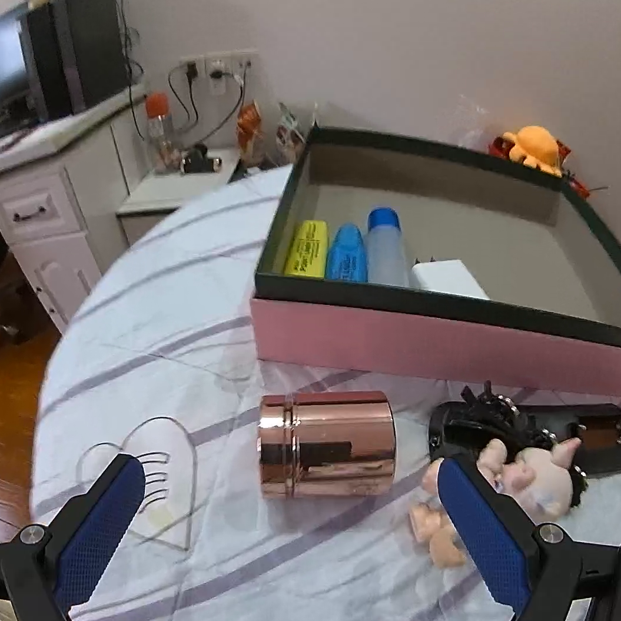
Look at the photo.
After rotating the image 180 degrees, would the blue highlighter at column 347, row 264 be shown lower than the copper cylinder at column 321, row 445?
yes
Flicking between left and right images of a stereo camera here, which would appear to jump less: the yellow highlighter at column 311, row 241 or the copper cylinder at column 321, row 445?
the yellow highlighter
